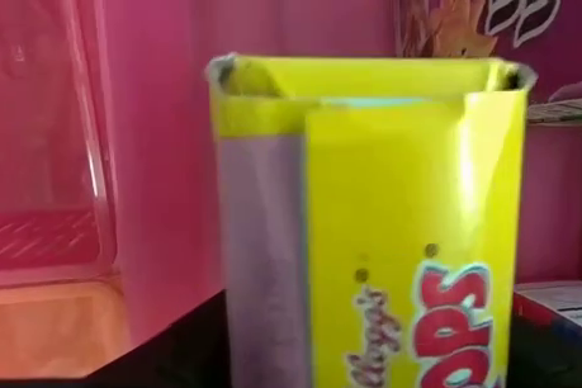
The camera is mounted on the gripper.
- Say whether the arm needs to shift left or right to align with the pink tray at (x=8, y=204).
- left
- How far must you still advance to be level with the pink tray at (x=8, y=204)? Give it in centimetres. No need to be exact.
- 6cm
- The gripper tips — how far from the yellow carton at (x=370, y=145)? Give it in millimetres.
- 65mm
